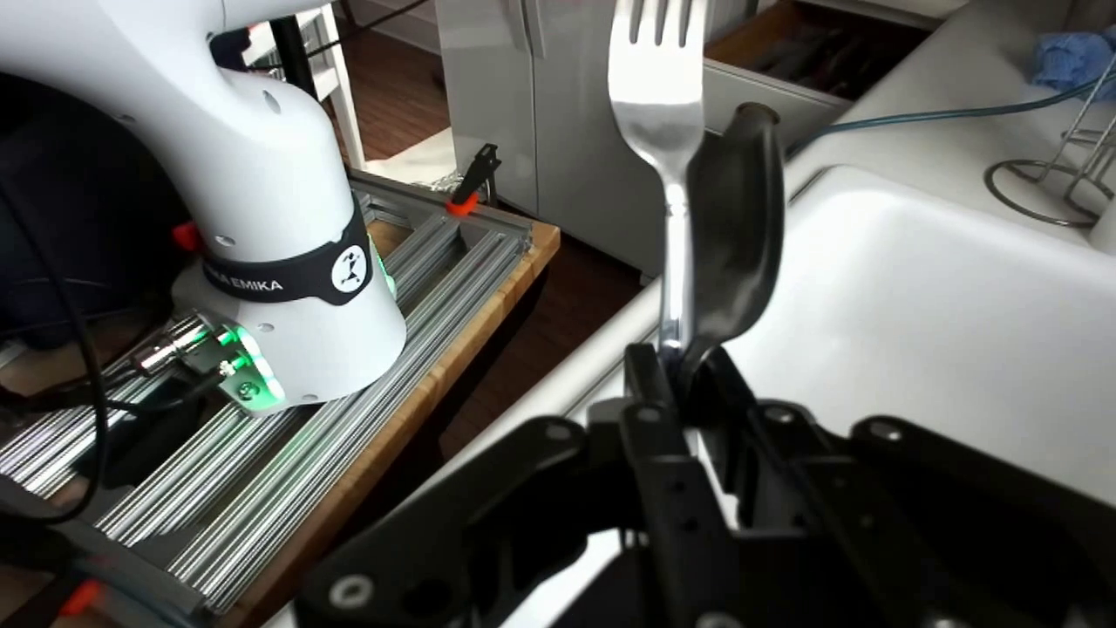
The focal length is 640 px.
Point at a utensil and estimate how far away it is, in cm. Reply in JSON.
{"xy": [738, 162], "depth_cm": 14.9}
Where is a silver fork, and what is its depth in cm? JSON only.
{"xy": [652, 62], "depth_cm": 17.3}
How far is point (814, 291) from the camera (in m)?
0.708
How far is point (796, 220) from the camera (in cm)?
64.1
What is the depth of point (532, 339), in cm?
185.1
